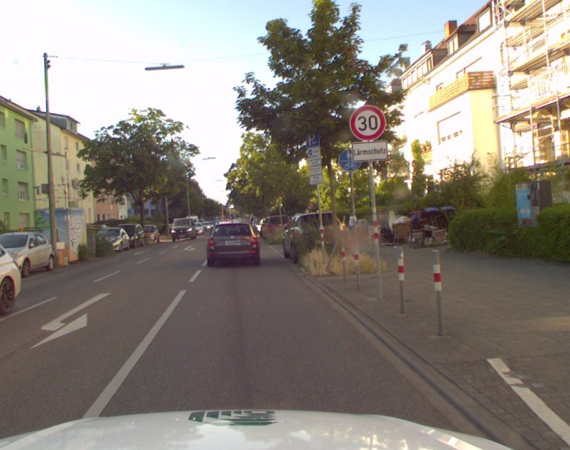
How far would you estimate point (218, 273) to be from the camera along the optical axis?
14.6 meters

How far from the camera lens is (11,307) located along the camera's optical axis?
354 inches

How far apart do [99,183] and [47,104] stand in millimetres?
17797

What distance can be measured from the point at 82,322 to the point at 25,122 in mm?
44212

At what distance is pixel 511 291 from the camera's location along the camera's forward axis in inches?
352

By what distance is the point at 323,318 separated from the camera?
759 cm

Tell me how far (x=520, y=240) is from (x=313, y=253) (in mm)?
5041

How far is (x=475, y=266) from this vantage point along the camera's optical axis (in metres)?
12.8

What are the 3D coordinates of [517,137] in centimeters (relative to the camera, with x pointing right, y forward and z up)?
(1125, 2760, 430)

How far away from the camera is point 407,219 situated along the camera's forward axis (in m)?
21.8

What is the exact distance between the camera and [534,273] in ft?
36.0

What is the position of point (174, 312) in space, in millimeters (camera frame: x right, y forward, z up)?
(-1813, 8312, -1388)

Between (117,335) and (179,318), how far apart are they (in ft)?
4.24

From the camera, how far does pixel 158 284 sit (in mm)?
12473

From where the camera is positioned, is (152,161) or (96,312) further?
(152,161)

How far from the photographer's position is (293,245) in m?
16.5

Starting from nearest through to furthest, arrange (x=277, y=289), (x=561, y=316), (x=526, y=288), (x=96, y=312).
(x=561, y=316) < (x=96, y=312) < (x=526, y=288) < (x=277, y=289)

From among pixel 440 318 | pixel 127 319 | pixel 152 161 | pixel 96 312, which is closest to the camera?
pixel 440 318

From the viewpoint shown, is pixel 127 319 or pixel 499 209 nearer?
pixel 127 319

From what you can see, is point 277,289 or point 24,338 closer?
point 24,338

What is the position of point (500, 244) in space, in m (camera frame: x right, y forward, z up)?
(5.33, 14.12, -0.47)

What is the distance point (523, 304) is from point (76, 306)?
7.29 meters

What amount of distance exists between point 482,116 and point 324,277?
20.0 m
